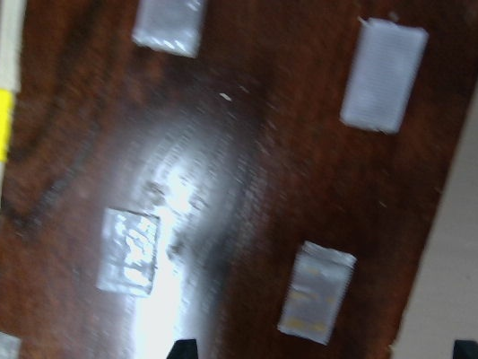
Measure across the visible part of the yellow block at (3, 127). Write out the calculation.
Real span ~ 4.0 cm
Edge pixels: (3, 90), (3, 161)
Apparent span = 161 - 90 = 71 px
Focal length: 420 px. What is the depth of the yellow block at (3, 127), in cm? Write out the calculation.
Distance from the camera = focal length * real span / apparent span = 420 * 4.0 / 71 = 23.7 cm
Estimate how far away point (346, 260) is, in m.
0.254
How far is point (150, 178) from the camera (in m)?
0.245
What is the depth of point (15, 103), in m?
0.235
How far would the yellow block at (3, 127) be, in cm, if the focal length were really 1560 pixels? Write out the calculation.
Distance from the camera = focal length * real span / apparent span = 1560 * 4.0 / 71 = 87.9 cm
